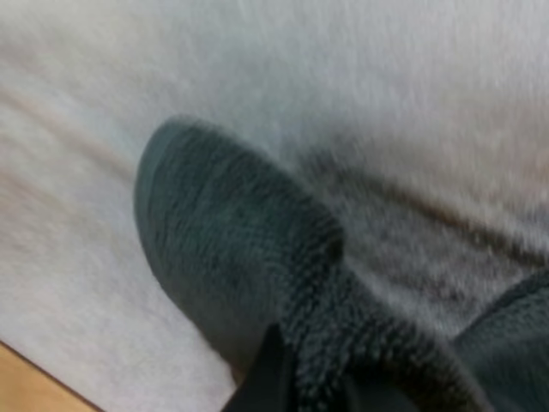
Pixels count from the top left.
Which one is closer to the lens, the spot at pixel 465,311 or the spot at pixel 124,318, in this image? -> The spot at pixel 465,311.
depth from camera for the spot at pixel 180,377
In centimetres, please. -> 35.3 centimeters.
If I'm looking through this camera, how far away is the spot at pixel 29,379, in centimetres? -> 39.0 centimeters.
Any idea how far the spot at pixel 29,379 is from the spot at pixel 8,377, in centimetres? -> 2.0 centimeters.
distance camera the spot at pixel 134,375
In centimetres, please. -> 36.2 centimeters.
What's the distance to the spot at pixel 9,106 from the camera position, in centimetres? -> 41.2 centimeters.
